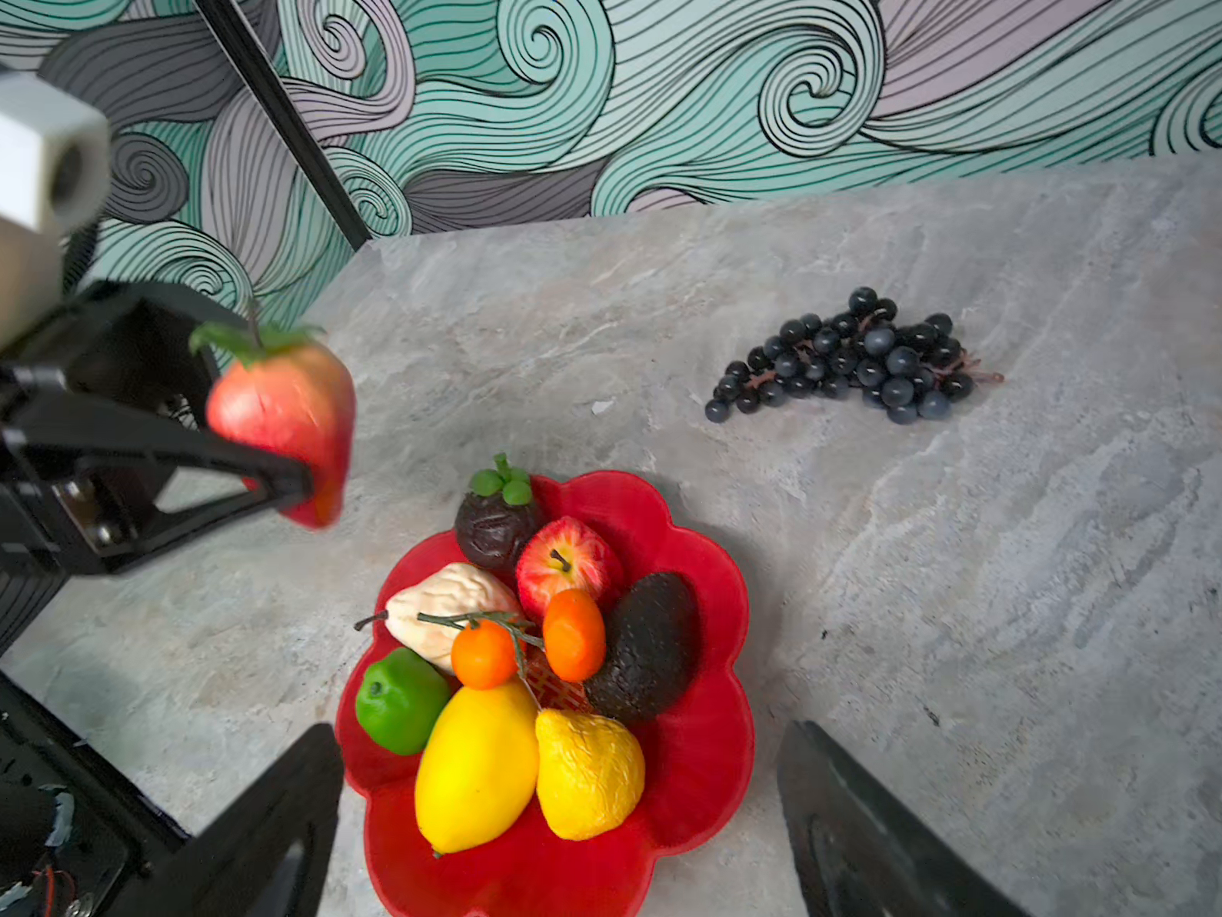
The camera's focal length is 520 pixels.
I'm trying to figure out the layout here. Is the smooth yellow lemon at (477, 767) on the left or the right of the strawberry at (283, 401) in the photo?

Right.

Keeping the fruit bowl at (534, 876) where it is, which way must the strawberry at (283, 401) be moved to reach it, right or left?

Right.

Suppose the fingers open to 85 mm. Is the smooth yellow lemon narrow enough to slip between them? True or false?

True.

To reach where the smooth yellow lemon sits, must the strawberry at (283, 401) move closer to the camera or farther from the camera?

Farther.

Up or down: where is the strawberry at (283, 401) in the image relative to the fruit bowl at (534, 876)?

Up.

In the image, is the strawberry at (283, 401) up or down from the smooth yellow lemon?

Up.

